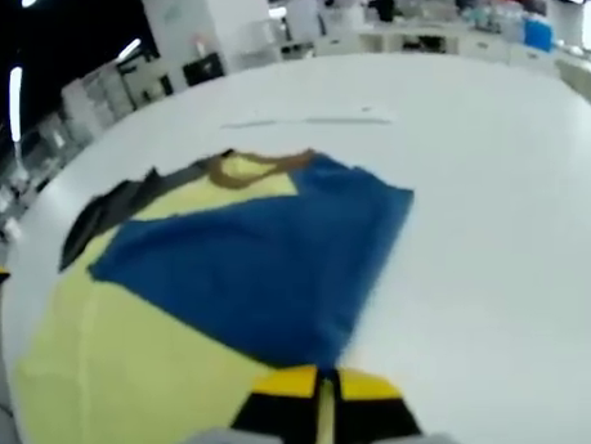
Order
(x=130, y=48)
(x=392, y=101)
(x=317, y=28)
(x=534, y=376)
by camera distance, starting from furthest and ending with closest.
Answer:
1. (x=130, y=48)
2. (x=317, y=28)
3. (x=392, y=101)
4. (x=534, y=376)

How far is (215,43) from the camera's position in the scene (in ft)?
7.687

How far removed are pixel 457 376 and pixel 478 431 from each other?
0.030 metres

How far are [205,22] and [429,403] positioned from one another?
327.0 centimetres

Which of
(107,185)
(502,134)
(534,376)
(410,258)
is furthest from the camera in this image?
(107,185)

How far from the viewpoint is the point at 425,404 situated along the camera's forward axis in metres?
0.088

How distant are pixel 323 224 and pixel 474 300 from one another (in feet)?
0.352

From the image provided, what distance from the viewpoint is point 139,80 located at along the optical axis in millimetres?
4626

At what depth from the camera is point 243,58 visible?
258.7cm

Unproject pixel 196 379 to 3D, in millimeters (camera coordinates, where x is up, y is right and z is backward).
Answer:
(-87, -58, -127)

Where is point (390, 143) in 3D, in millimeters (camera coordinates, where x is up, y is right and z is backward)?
(81, 94, -253)

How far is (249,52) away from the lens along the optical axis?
2.515 metres

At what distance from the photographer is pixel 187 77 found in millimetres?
2481

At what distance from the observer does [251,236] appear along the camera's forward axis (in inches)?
7.62

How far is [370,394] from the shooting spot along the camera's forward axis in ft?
0.260

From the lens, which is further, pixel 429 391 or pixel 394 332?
pixel 394 332

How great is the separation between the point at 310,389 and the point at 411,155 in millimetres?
216

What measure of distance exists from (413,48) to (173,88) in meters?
3.841

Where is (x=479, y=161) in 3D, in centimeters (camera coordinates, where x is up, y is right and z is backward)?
(5.8, 16.2, -19.7)

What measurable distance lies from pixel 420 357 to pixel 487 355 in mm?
35

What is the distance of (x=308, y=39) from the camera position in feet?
6.628

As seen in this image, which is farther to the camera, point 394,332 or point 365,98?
point 365,98

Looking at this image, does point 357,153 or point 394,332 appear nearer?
point 394,332
